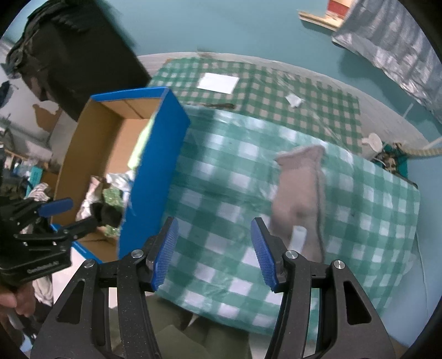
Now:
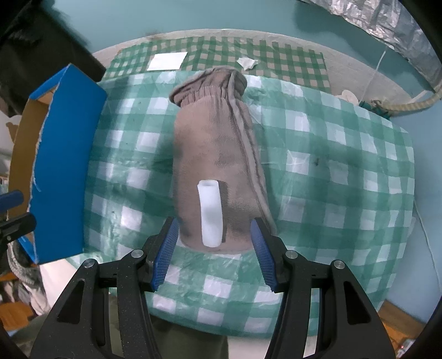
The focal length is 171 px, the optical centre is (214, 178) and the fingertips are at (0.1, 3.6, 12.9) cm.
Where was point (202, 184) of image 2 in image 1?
[295, 229]
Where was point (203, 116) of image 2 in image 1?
[302, 182]
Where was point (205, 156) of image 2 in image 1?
[300, 211]
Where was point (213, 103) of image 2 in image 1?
[309, 173]
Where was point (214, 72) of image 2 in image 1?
[311, 149]
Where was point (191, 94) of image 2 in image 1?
[293, 162]
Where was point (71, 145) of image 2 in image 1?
[161, 170]
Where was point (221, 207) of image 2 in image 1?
[303, 245]
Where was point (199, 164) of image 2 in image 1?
[293, 214]
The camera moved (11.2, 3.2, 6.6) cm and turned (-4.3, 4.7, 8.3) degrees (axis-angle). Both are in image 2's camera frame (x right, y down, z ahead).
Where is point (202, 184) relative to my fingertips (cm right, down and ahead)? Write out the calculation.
In image 1: (295, 229)
Lens distortion: too large to triangulate
Estimated depth ≈ 15.4 cm
Right of the camera = (x − centre x) × depth ÷ focal length = (202 − 214) × 15.4 ÷ 171 = -1.1 cm
Down from the camera = (y − centre y) × depth ÷ focal length = (184 − 178) × 15.4 ÷ 171 = 0.5 cm
From the fingertips = (right, down, depth) − fingertips = (-1.1, 0.5, 15.4) − (0.1, 3.6, 12.9) = (-1.2, -3.1, 2.5) cm
Would closing now pinch that exact spot? no
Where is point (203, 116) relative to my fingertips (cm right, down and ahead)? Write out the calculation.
In image 1: (302, 182)
Lens distortion: too large to triangulate
Estimated depth ≈ 15.1 cm
Right of the camera ≈ -1.0 cm
Down from the camera ≈ -5.7 cm
From the fingertips = (right, down, depth) − fingertips = (-1.0, -5.7, 15.1) − (0.1, 3.6, 12.9) = (-1.1, -9.3, 2.2) cm
Would closing now pinch that exact spot? no
